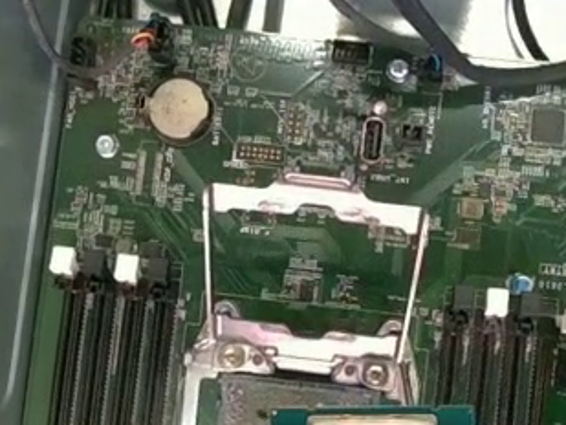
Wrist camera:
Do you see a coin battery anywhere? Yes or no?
Yes.
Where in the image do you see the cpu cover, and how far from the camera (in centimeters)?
(315, 195), 24.0 centimetres
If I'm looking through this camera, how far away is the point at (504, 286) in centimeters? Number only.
23.3
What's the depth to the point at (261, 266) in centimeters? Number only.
24.1
